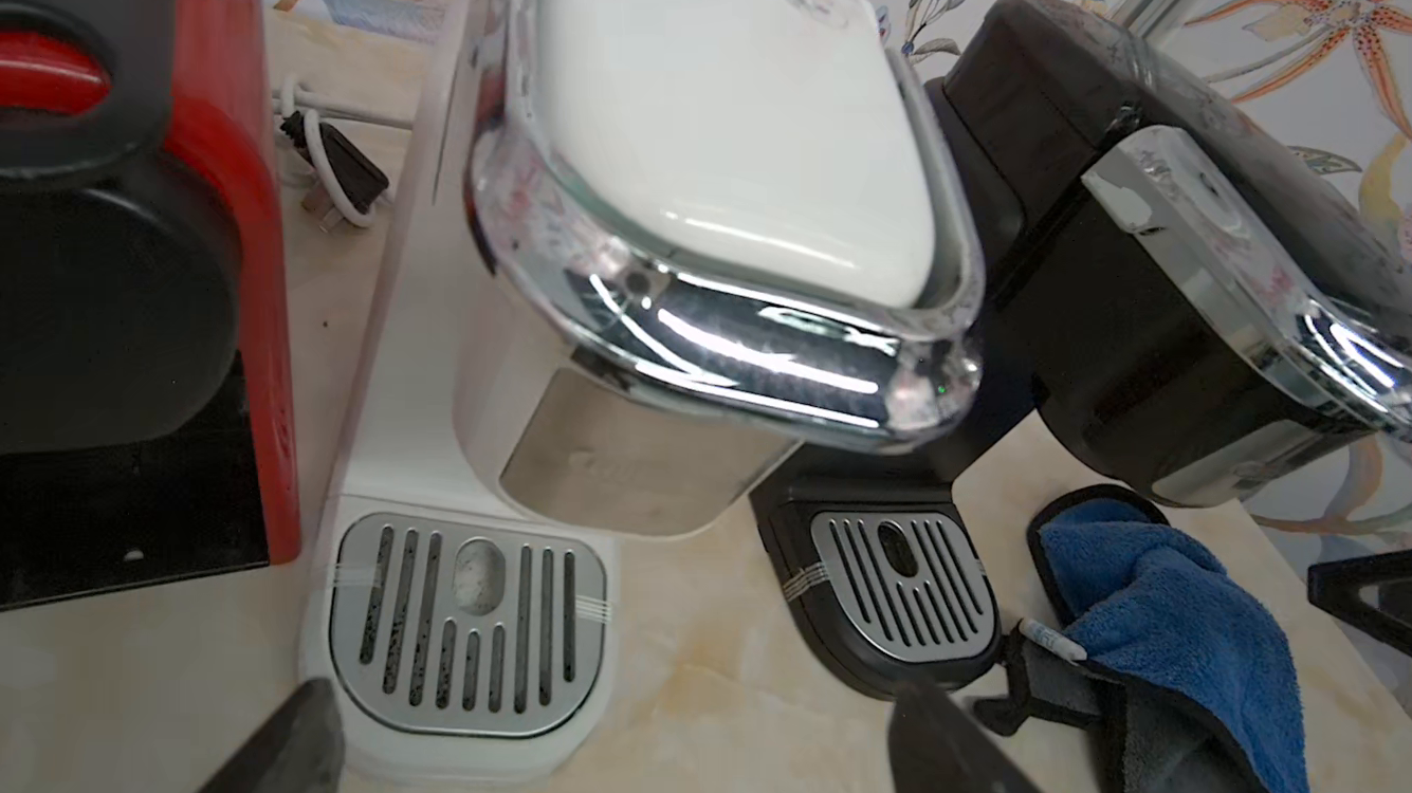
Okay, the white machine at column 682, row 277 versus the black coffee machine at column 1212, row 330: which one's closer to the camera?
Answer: The white machine is nearer.
